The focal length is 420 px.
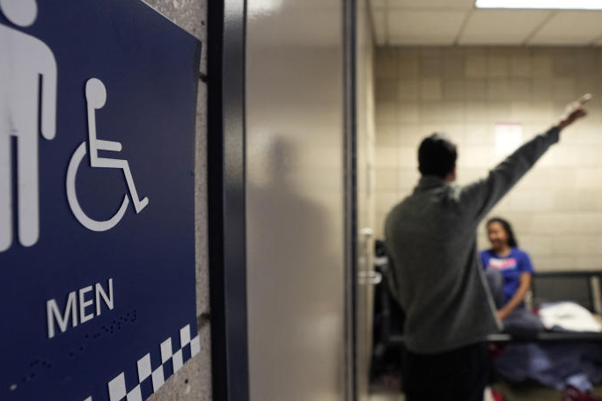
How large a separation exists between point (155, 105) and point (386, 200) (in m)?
3.27

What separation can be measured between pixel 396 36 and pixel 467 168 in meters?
1.19

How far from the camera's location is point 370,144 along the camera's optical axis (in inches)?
106

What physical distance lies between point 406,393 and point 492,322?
0.43 meters

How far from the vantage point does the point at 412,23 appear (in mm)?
2863

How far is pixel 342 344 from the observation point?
46.0 inches

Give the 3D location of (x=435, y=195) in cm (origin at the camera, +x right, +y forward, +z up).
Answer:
(46, 140, 2)

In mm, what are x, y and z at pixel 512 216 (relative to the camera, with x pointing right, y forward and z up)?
(1729, 3255, -133)

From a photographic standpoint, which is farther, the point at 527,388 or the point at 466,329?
the point at 527,388

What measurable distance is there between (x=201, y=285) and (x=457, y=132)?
3362mm

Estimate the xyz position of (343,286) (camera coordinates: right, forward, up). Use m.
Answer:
(0.12, 1.17, -0.24)

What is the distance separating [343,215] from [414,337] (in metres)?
0.62

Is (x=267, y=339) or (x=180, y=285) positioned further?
(x=267, y=339)

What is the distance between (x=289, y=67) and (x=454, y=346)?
126cm

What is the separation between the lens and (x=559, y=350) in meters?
2.50

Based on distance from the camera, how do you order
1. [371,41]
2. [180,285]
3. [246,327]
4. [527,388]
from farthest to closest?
1. [371,41]
2. [527,388]
3. [246,327]
4. [180,285]

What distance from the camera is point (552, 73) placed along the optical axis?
3.25 m

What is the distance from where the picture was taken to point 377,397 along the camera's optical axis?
2692 millimetres

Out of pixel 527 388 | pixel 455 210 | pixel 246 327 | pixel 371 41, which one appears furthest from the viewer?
pixel 371 41

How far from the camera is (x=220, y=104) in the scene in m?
0.32

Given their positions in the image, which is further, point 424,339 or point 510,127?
point 510,127

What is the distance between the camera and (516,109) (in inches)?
129

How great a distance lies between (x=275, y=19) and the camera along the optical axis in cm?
47
